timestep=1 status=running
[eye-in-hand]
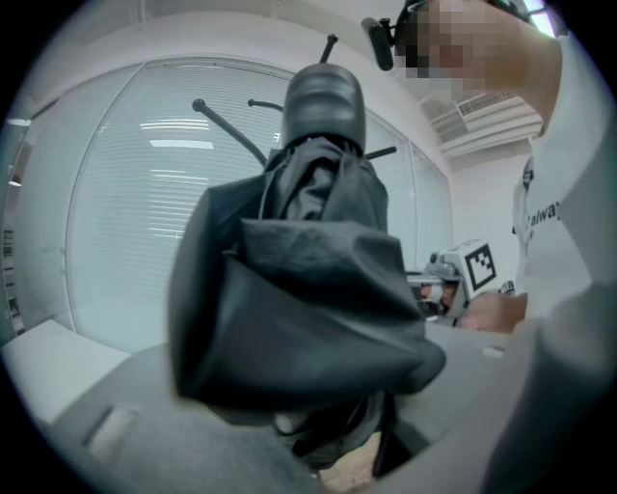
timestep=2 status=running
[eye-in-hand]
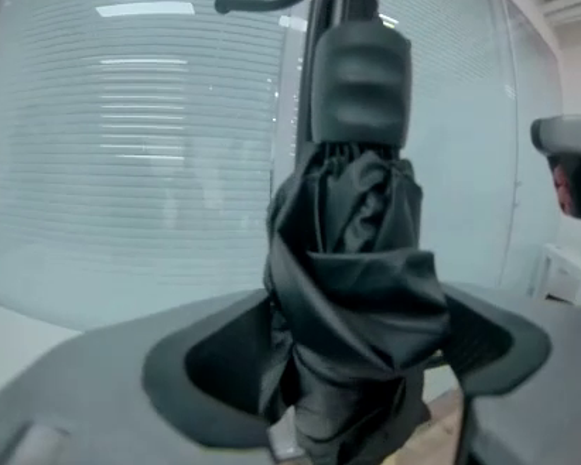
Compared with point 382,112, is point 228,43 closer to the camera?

no

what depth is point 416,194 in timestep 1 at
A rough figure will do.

48 inches

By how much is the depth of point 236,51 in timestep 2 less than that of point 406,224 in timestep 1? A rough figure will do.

28 inches

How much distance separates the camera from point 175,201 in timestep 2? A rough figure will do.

19 inches

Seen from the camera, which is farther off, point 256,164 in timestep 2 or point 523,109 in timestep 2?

point 523,109 in timestep 2

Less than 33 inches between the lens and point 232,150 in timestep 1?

yes

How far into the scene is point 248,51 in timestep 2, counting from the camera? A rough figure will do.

16 inches

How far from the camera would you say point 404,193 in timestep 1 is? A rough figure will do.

44 inches

